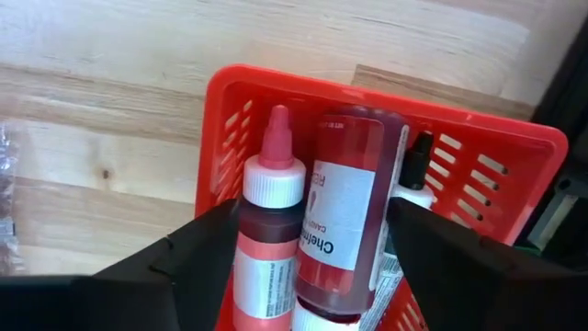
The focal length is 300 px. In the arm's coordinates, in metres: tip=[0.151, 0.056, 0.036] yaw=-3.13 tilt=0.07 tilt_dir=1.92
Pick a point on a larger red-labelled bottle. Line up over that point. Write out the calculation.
Larger red-labelled bottle: pixel (344, 221)
Going straight down, the gripper lands at: (322, 214)
Error right in the image: about 0.008 m
Error up in the image: about -0.001 m
Image right, in the arm's axes = (cos(yaw), sin(yaw)) = (cos(-3.13), sin(-3.13)) = (-1.000, -0.012)
Image up, in the arm's axes = (-sin(yaw), cos(yaw)) = (0.012, -1.000)
Move = error right * image right + error up * image up = 0.008 * (-1.000, -0.012) + (-0.001) * (0.012, -1.000) = (-0.008, 0.001) m
Goal = tip + move = (0.151, 0.056) + (-0.008, 0.001) = (0.143, 0.057) m
Length of the move = sqrt((-0.008)^2 + 0.001^2) = 0.008 m
Lined up before the move (within 0.02 m)? 0.008 < 0.02, so yes
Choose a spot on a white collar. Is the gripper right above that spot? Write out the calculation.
White collar: pixel (274, 188)
Going straight down, the gripper lands at: (322, 214)
Error right in the image: about -0.018 m
Error up in the image: about 0.008 m
Image right, in the arm's axes = (cos(yaw), sin(yaw)) = (cos(-3.13), sin(-3.13)) = (-1.000, -0.012)
Image up, in the arm's axes = (-sin(yaw), cos(yaw)) = (0.012, -1.000)
Move = error right * image right + error up * image up = -0.018 * (-1.000, -0.012) + 0.008 * (0.012, -1.000) = (0.018, -0.008) m
Goal = tip + move = (0.151, 0.056) + (0.018, -0.008) = (0.169, 0.048) m
Length of the move = sqrt(0.018^2 + (-0.008)^2) = 0.01970 m
Lined up (within 0.02 m)? 0.01970 < 0.02, so yes
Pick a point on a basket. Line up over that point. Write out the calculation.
Basket: pixel (478, 147)
Going straight down, the gripper lands at: (322, 214)
Error right in the image: about 0.065 m
Error up in the image: about 0.017 m
Image right, in the arm's axes = (cos(yaw), sin(yaw)) = (cos(-3.13), sin(-3.13)) = (-1.000, -0.012)
Image up, in the arm's axes = (-sin(yaw), cos(yaw)) = (0.012, -1.000)
Move = error right * image right + error up * image up = 0.065 * (-1.000, -0.012) + 0.017 * (0.012, -1.000) = (-0.065, -0.018) m
Goal = tip + move = (0.151, 0.056) + (-0.065, -0.018) = (0.086, 0.038) m
Length of the move = sqrt((-0.065)^2 + (-0.018)^2) = 0.067 m
Lined up before the move (within 0.02 m)? 0.067 >= 0.02, so no
